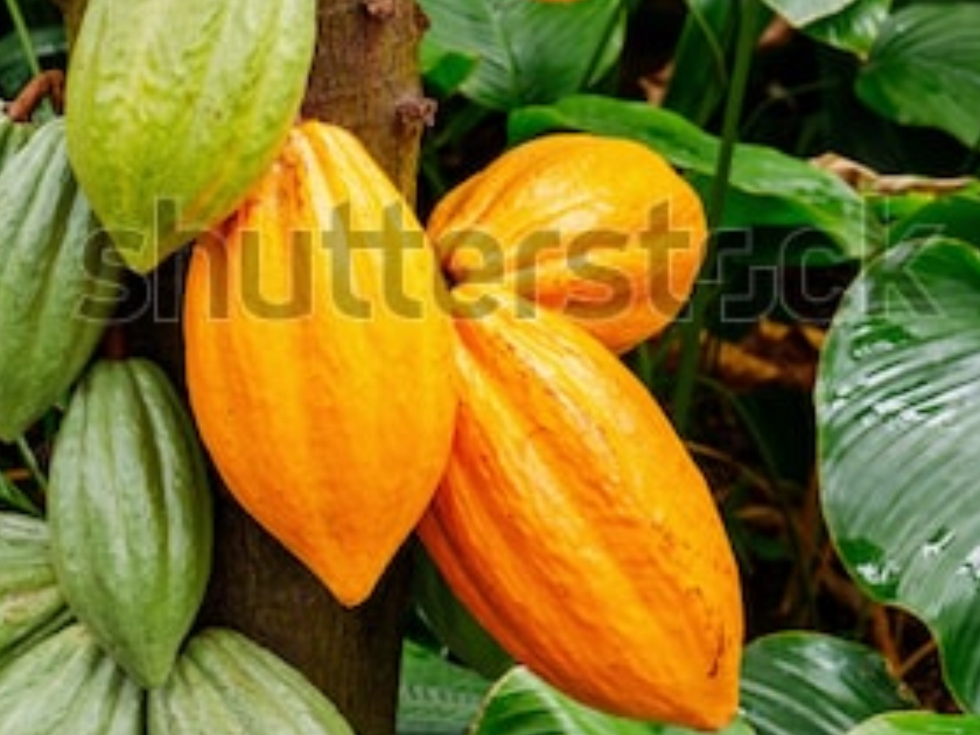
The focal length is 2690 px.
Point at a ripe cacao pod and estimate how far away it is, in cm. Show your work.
Location: (323, 358)
Edges: (302, 124), (348, 603)
Size in the image = sqrt((348 - 302)**2 + (603 - 124)**2) = 481 px
True size ~ 17.8 cm
Distance = focal length * true size / size in the image = 2690 * 17.8 / 481 = 99.5 cm
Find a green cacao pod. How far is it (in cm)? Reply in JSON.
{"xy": [190, 57], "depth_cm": 95.5}
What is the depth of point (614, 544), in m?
1.043
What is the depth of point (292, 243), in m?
0.995
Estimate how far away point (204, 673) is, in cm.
105.0
